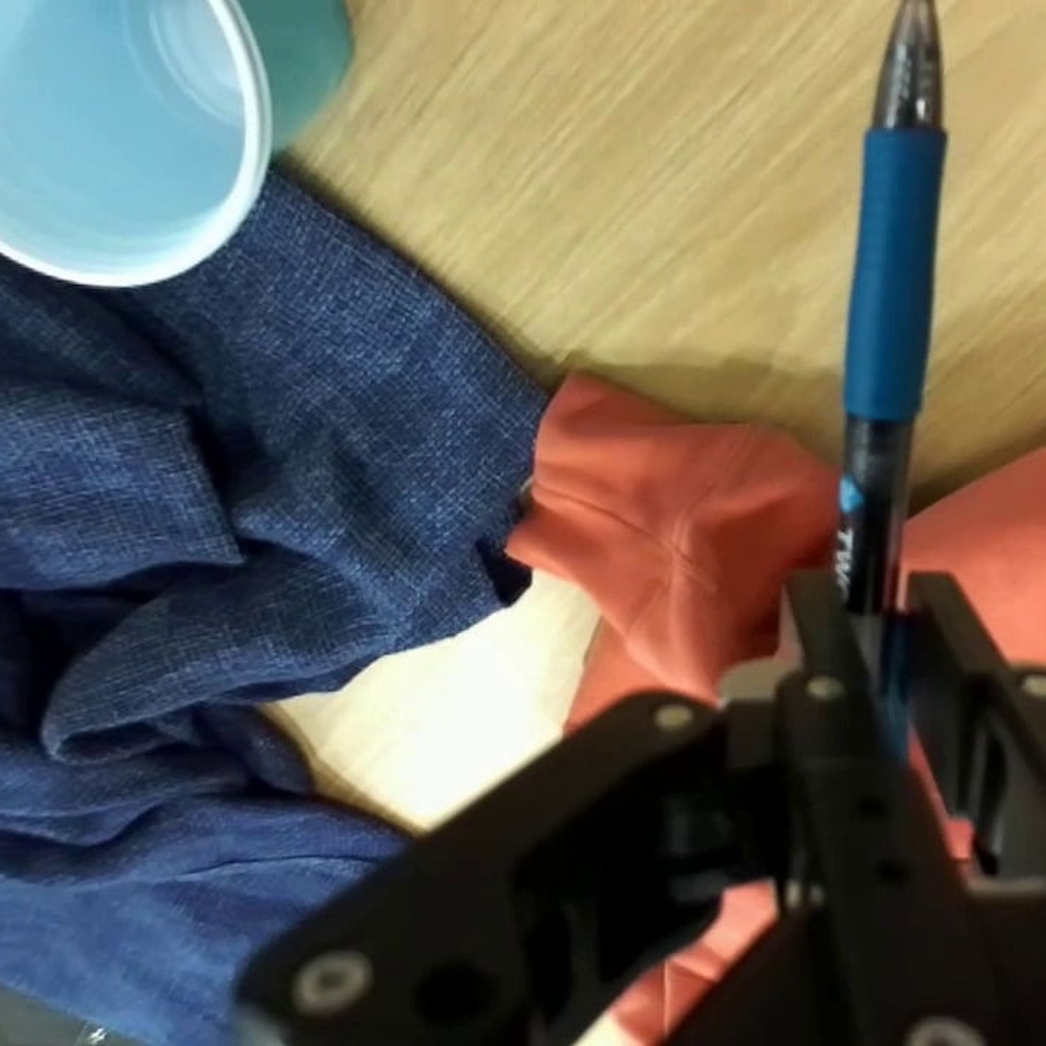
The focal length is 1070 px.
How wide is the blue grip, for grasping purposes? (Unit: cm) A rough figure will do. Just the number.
1
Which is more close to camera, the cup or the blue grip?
blue grip
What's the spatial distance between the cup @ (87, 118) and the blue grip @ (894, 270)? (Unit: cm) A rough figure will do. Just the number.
26
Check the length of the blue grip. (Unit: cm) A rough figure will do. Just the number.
4
